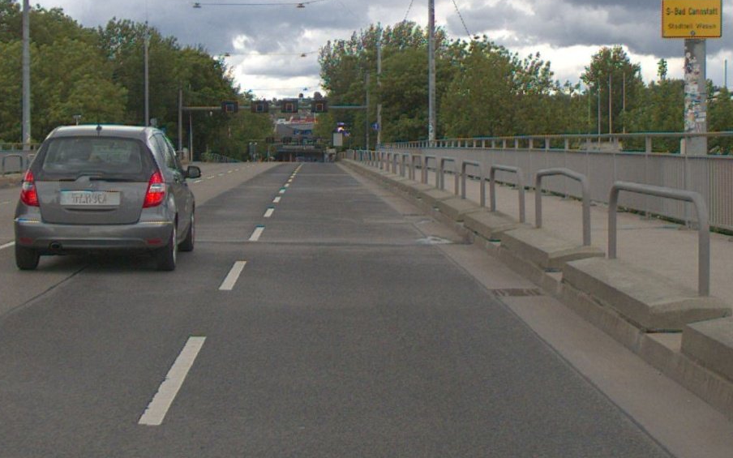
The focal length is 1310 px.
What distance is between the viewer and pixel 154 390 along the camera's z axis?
25.7ft

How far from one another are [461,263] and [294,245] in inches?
123

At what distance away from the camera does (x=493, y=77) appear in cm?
6144

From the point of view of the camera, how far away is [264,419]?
7051mm

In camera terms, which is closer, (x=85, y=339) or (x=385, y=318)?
(x=85, y=339)

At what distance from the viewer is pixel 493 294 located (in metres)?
12.5

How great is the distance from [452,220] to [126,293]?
11237 millimetres

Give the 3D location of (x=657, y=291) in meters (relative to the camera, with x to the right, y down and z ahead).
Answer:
(2.18, 0.44, 9.85)

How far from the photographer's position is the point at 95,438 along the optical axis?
6.50m

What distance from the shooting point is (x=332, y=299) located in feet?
39.7

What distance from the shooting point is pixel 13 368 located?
8.46 m

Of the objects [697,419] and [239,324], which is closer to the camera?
[697,419]

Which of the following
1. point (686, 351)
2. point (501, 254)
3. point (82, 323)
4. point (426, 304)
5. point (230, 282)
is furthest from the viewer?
point (501, 254)

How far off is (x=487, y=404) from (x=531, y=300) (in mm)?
4776

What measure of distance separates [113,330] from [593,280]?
4201mm

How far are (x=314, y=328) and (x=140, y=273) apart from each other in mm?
4152

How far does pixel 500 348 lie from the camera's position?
9462 millimetres

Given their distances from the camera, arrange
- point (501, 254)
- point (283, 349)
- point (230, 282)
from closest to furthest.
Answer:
point (283, 349)
point (230, 282)
point (501, 254)

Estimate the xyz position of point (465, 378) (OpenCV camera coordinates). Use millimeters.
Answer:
(616, 886, 8240)

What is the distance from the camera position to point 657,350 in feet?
30.1

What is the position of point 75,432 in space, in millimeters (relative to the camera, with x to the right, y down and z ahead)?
(-1453, 966, 6601)

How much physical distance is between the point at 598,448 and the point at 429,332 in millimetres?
3633

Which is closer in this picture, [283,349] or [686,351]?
[686,351]
